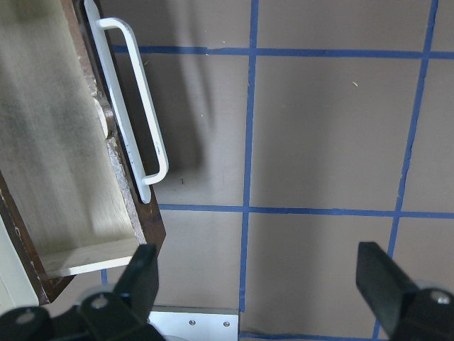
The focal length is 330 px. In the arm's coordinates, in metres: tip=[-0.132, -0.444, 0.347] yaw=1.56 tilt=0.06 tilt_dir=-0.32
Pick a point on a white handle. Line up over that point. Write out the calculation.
White handle: pixel (98, 25)
Where the gripper would land: (249, 134)
Gap right in the image: about -0.146 m
Gap up in the image: about 0.132 m
Image right, in the arm's axes = (cos(yaw), sin(yaw)) = (cos(1.56), sin(1.56)) = (0.011, 1.000)
Image up, in the arm's axes = (-sin(yaw), cos(yaw)) = (-1.000, 0.011)
Move = gap right * image right + gap up * image up = -0.146 * (0.011, 1.000) + 0.132 * (-1.000, 0.011) = (-0.134, -0.145) m
Target = tip + move = (-0.132, -0.444) + (-0.134, -0.145) = (-0.266, -0.589) m
Length of the move = sqrt((-0.134)^2 + (-0.145)^2) = 0.197 m
Lined up to begin with (within 0.02 m)? 0.197 >= 0.02, so no
